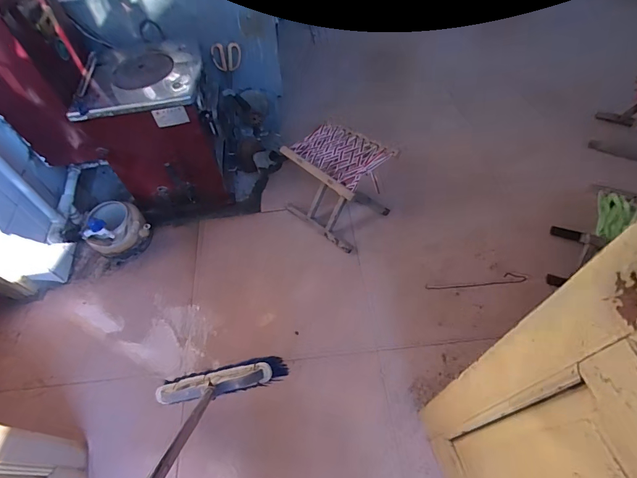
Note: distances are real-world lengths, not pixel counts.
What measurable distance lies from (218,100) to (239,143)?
1.158 feet

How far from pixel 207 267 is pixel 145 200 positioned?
0.455 metres

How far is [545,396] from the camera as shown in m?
0.481

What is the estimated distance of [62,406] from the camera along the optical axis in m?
1.142

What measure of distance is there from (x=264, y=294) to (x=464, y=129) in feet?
3.629

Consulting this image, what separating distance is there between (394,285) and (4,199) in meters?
1.313

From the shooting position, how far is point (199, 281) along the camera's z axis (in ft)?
4.440

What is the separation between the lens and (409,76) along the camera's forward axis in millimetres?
1674

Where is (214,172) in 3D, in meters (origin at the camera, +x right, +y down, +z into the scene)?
(-0.410, -0.259, 1.423)

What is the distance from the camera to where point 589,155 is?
179.9 centimetres

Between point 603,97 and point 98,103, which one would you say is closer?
point 98,103

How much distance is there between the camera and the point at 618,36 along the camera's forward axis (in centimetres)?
153.5

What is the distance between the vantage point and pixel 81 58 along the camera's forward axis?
124.1 centimetres

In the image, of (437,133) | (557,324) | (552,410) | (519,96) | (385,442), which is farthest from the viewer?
(519,96)

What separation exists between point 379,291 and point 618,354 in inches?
38.23

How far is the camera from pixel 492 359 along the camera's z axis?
595 millimetres

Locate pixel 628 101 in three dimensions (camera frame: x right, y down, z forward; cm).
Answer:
(131.2, -58.4, 164.0)

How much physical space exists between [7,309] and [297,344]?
1.138 metres

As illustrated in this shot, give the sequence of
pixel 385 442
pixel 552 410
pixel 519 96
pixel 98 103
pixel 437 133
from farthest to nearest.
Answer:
pixel 519 96 → pixel 437 133 → pixel 98 103 → pixel 385 442 → pixel 552 410

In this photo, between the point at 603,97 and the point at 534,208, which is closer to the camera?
the point at 534,208

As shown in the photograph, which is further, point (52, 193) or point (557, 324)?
point (52, 193)

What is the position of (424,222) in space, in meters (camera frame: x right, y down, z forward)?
(0.420, -0.067, 1.499)

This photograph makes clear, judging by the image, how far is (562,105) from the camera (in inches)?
69.95
